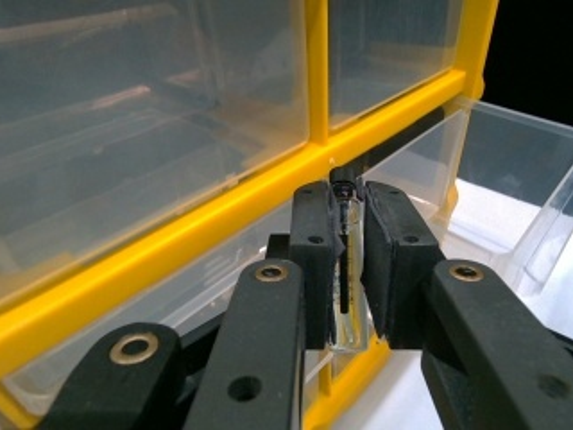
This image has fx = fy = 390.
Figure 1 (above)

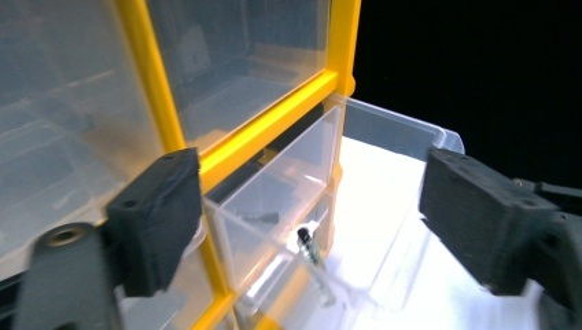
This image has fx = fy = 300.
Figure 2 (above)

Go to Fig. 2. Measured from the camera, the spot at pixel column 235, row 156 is thirteen centimetres away.
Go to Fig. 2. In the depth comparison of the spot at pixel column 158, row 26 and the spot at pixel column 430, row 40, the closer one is the spot at pixel column 158, row 26.
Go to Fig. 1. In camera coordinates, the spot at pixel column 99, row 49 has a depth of nine centimetres.
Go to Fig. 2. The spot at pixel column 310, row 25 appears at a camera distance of sixteen centimetres.
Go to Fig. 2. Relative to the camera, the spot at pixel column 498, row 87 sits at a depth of sixty-one centimetres.
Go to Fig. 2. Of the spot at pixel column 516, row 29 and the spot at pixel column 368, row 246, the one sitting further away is the spot at pixel column 516, row 29.
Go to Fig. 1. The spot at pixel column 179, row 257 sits twelve centimetres from the camera.
